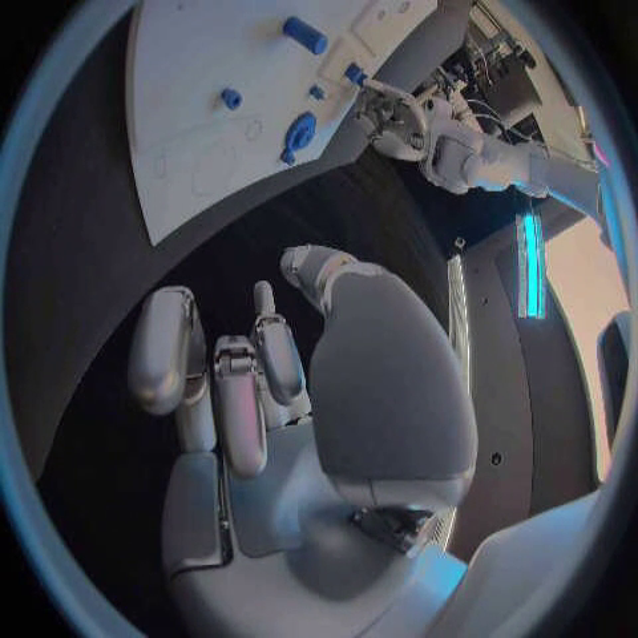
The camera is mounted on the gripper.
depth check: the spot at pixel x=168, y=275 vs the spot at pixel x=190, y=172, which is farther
the spot at pixel x=168, y=275
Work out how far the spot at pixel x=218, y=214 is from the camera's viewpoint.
10.9 inches
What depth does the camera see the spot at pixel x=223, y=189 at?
8.1 inches
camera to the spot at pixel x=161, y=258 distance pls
7.9 inches
